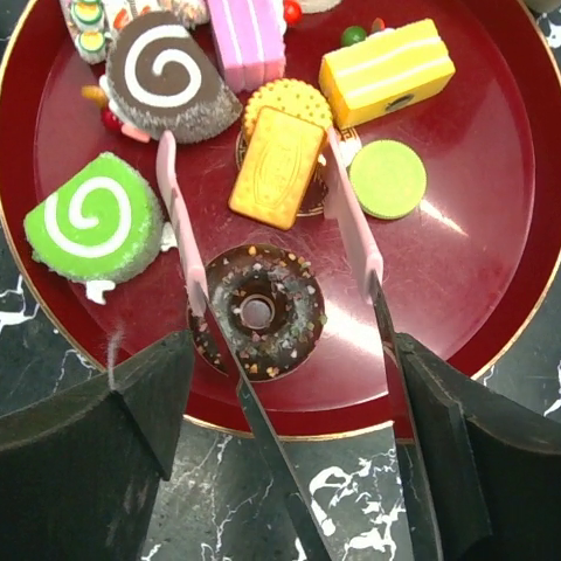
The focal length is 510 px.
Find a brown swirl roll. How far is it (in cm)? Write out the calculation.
Pixel: (166, 76)
Opposite edges: (121, 31), (202, 140)
Apparent span = sqrt((202 - 121)**2 + (140 - 31)**2) = 136 px
Physical span ~ 6.2 cm
Distance from the camera = focal length * physical span / apparent span = 510 * 6.2 / 136 = 23.2 cm
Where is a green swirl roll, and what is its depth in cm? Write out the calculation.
Pixel: (94, 219)
Opposite edges: (51, 270), (151, 188)
Apparent span = sqrt((151 - 51)**2 + (270 - 188)**2) = 129 px
Physical span ~ 5.8 cm
Distance from the camera = focal length * physical span / apparent span = 510 * 5.8 / 129 = 22.9 cm
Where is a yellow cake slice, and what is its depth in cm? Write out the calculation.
Pixel: (386, 70)
Opposite edges: (326, 97), (446, 47)
Apparent span = sqrt((446 - 326)**2 + (97 - 47)**2) = 130 px
Physical span ~ 6.9 cm
Distance from the camera = focal length * physical span / apparent span = 510 * 6.9 / 130 = 27.1 cm
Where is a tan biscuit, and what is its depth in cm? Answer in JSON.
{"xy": [279, 164], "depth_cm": 25.6}
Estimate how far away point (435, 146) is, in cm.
29.3
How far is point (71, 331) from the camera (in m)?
0.237
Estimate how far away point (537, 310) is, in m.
0.265
